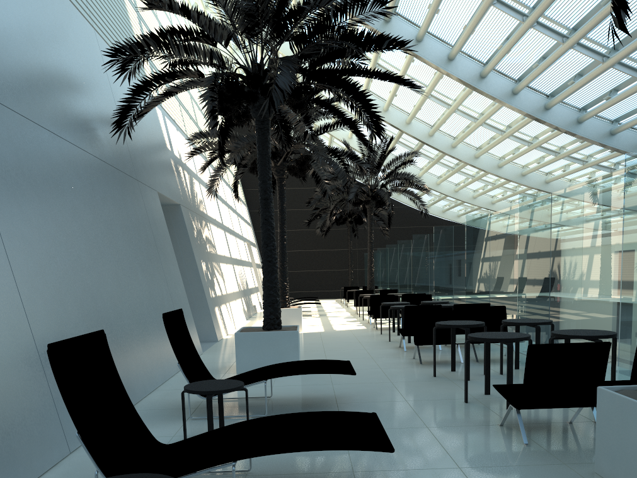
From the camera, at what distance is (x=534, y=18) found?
39.7 ft

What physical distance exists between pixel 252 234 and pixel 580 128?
1972 centimetres

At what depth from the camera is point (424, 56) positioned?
15420mm

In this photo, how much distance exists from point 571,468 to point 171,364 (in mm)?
6201

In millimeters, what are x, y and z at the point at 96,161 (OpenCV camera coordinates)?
(-3050, -1035, 7883)

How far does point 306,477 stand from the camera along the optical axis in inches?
152

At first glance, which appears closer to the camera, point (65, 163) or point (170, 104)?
point (65, 163)

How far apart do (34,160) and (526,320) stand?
6.47 meters

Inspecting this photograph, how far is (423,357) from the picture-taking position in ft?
31.0

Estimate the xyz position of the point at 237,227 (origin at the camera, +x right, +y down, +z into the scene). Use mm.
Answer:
(-3542, -472, 24443)

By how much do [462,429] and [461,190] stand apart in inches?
929

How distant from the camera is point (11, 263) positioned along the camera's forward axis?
15.5ft

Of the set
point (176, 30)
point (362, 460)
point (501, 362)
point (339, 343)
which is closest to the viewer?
point (362, 460)

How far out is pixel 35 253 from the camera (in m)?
5.22

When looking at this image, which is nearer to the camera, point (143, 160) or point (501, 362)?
point (501, 362)

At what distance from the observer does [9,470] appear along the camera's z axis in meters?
3.71

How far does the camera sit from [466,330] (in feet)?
24.2

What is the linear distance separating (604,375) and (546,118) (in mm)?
12167

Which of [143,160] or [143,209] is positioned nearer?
[143,209]

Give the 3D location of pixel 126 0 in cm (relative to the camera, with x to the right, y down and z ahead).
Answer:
(-435, -530, 1364)

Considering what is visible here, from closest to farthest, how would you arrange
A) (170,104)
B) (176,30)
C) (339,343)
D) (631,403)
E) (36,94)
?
(631,403)
(36,94)
(176,30)
(339,343)
(170,104)

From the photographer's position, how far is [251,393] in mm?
6929

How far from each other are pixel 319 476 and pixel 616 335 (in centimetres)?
392
